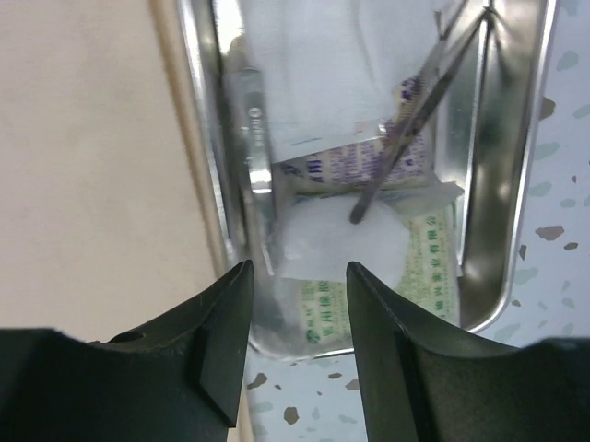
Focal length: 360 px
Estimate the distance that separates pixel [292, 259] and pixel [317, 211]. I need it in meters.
0.029 m
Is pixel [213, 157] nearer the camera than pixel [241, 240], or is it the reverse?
pixel [213, 157]
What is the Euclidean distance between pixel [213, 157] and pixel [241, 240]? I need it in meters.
0.053 m
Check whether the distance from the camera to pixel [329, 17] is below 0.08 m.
no
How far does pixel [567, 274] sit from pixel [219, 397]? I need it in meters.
0.278 m
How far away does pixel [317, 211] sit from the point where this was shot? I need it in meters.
0.198 m
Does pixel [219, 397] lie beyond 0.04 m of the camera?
yes
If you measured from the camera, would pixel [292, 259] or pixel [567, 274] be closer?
pixel [292, 259]
